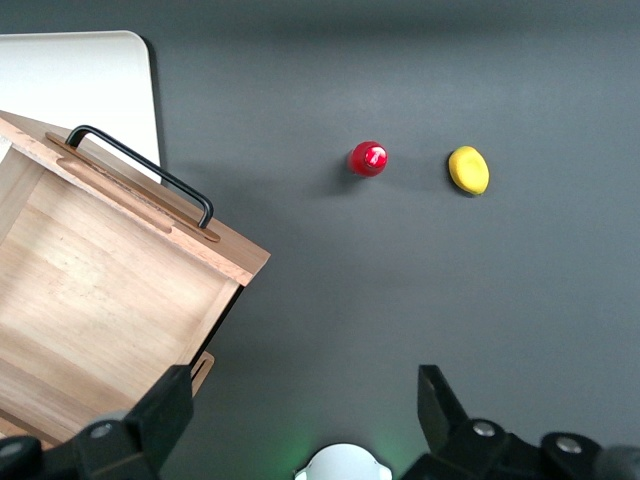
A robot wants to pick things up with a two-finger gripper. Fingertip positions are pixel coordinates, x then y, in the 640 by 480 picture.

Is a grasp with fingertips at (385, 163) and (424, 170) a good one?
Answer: No

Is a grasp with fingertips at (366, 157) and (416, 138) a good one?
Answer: No

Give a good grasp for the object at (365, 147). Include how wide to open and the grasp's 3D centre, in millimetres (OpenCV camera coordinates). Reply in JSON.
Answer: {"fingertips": [[365, 138], [371, 177]], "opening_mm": 52, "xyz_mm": [58, -110, 514]}

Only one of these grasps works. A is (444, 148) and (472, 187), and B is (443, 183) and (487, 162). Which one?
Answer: B

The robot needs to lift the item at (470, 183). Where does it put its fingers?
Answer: [[458, 146], [471, 196]]

